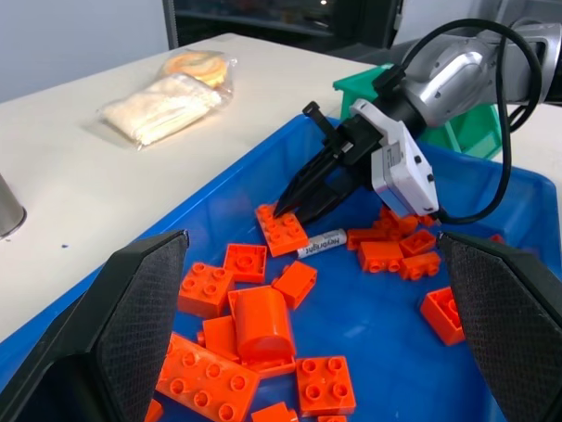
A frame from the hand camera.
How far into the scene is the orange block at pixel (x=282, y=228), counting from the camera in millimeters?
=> ~292mm.
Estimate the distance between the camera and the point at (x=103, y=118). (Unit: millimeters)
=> ~479mm.
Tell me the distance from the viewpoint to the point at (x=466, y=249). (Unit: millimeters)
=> ~89mm.
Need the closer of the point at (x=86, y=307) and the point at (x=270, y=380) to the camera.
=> The point at (x=86, y=307).
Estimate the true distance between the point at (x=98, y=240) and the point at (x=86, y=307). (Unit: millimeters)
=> ~264mm.
